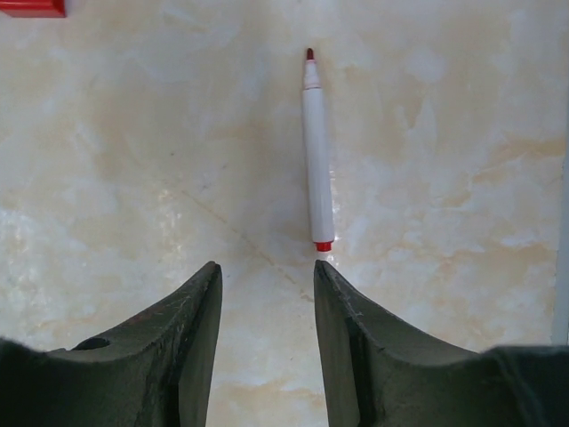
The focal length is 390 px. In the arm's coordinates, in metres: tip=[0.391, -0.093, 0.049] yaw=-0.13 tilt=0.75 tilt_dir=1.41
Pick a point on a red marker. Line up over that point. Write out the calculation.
Red marker: pixel (316, 151)
Spot straight below the gripper: (267, 250)
Gap right in the picture ≈ 0.021 m
Gap up in the picture ≈ 0.046 m
Picture right, in the arm's axes = (cos(yaw), sin(yaw)) = (cos(-0.13), sin(-0.13)) = (0.992, -0.130)
Picture up, in the arm's axes = (-sin(yaw), cos(yaw)) = (0.130, 0.992)
Move = gap right × picture right + gap up × picture up = 0.021 × (0.992, -0.130) + 0.046 × (0.130, 0.992) = (0.027, 0.043) m
New position = tip + move = (0.391, -0.093) + (0.027, 0.043) = (0.418, -0.050) m
Distance to move = √(0.027² + 0.043²) = 0.051 m
Lined up before the move (within 0.02 m)? 0.051 ≥ 0.02, so no
